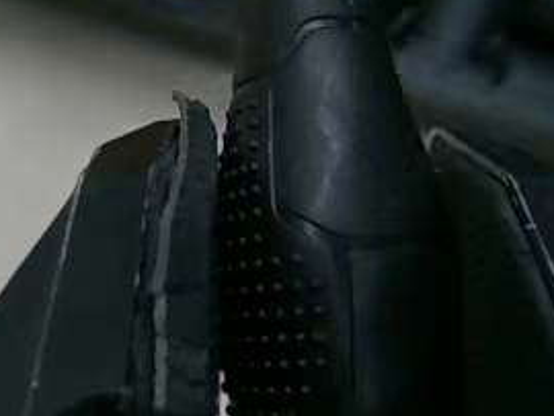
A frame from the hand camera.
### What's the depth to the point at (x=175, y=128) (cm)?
The point at (x=175, y=128) sits about 8.5 cm away.

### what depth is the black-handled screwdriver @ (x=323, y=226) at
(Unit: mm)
About 78 mm.

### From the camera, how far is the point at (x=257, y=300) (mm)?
I'd estimate 81 mm.

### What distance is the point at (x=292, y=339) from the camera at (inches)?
That's 3.0 in.

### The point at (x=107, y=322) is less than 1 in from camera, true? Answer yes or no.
no

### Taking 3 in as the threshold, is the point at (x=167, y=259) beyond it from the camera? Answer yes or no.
no

